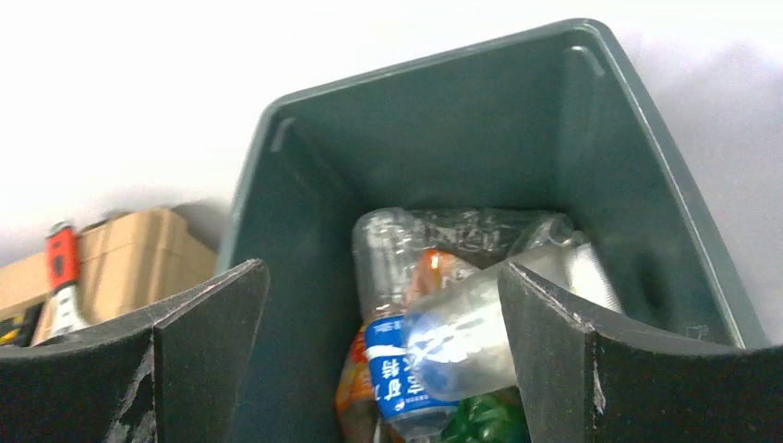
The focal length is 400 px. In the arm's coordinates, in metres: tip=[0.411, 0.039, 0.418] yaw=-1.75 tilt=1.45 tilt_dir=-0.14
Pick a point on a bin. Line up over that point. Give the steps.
Bin: at (512, 124)
Spot straight below the gripper: (457, 354)
Offset right in the picture ≈ 0.062 m
Offset up in the picture ≈ 0.192 m
Picture right, in the arm's axes = (cos(yaw), sin(yaw)) = (cos(-1.75), sin(-1.75)) = (-0.178, -0.984)
Picture up, in the arm's axes = (-sin(yaw), cos(yaw)) = (0.984, -0.178)
Move = offset right × picture right + offset up × picture up = 0.062 × (-0.178, -0.984) + 0.192 × (0.984, -0.178) = (0.178, -0.095) m
Goal = tip + move = (0.411, 0.039) + (0.178, -0.095) = (0.589, -0.056) m
Length of the move = √(0.178² + (-0.095)²) = 0.202 m
Lined up before moving (within 0.02 m)? 0.202 ≥ 0.02, so no
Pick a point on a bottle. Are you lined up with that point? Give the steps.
Bottle: at (390, 248)
Spot straight below the gripper: (457, 354)
Offset right in the picture ≈ -0.062 m
Offset up in the picture ≈ 0.109 m
Picture right, in the arm's axes = (cos(yaw), sin(yaw)) = (cos(-1.75), sin(-1.75)) = (-0.178, -0.984)
Picture up, in the arm's axes = (-sin(yaw), cos(yaw)) = (0.984, -0.178)
Move = offset right × picture right + offset up × picture up = -0.062 × (-0.178, -0.984) + 0.109 × (0.984, -0.178) = (0.118, 0.042) m
Goal = tip + move = (0.411, 0.039) + (0.118, 0.042) = (0.529, 0.081) m
Length of the move = √(0.118² + 0.042²) = 0.125 m
Lined up (within 0.02 m)? 0.125 ≥ 0.02, so no
